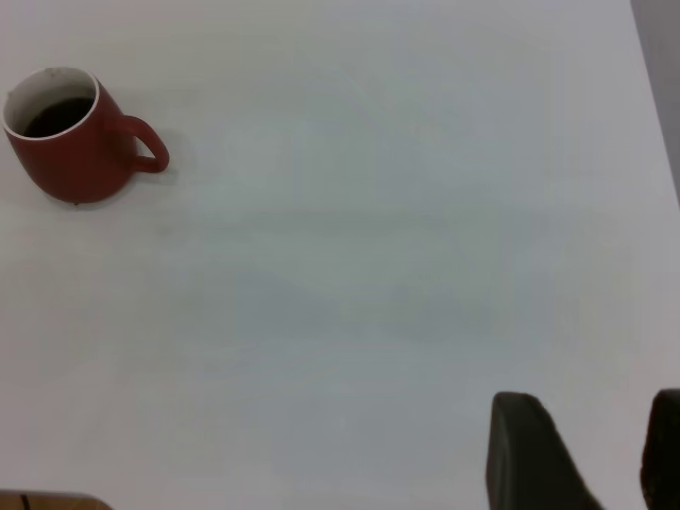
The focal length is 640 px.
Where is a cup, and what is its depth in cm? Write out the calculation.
Position in the image: (64, 160)
Endpoints: (20, 161), (120, 111)
Size in pixels = √((120 − 20)² + (161 − 111)²) = 112 px
Real size ≈ 8.7 cm
Distance = focal length × real size ÷ size in pixels = 640 × 8.7 ÷ 112 = 49.7 cm
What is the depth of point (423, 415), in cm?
47.0
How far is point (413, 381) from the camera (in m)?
0.48
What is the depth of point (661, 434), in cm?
12.1
